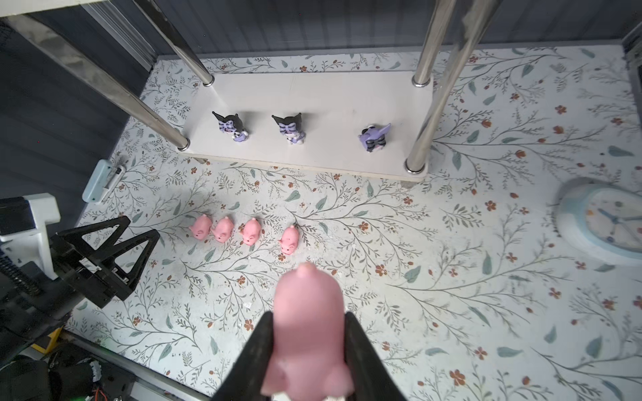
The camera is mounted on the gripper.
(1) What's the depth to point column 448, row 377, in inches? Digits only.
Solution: 12.5
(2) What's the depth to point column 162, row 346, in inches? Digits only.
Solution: 16.7
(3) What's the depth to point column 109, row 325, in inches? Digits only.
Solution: 18.2
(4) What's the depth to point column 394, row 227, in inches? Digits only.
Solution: 15.6
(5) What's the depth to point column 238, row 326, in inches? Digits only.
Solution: 15.9
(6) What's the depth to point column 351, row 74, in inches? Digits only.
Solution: 17.4
